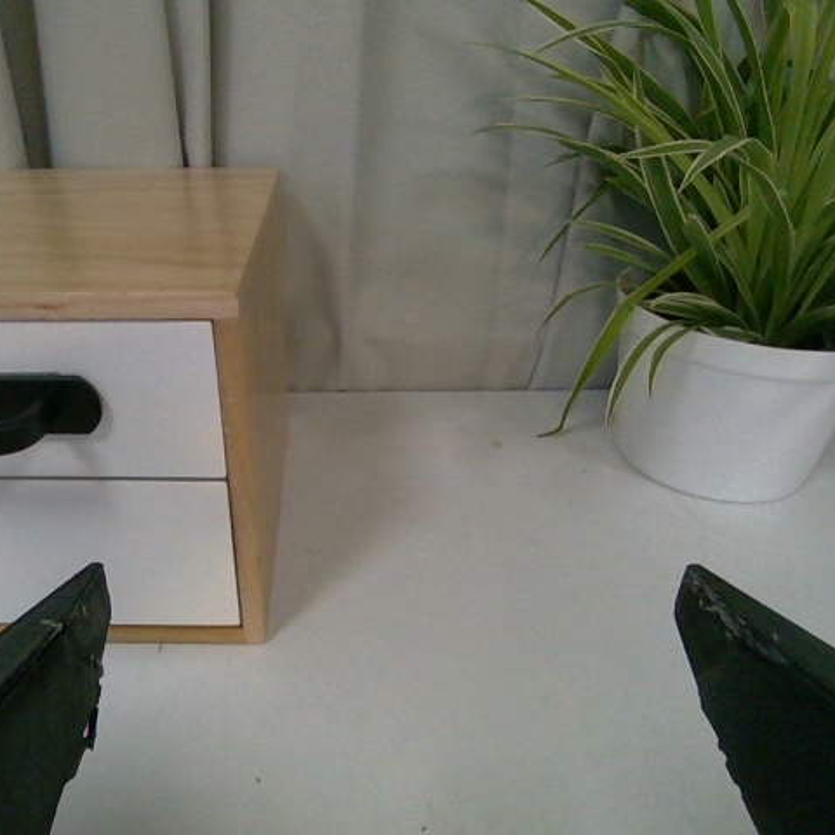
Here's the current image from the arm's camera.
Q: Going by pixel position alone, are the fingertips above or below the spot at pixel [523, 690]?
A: In the image, the fingertips are above the spot at pixel [523, 690].
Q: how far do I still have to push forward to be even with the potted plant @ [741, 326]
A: 34.0 cm along the approach axis.
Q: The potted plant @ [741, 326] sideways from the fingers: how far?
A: I'd say 26.0 cm right.
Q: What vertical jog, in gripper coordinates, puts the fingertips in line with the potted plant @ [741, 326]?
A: Go 9.6 cm down.
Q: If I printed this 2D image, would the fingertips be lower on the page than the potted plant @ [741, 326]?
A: Yes.
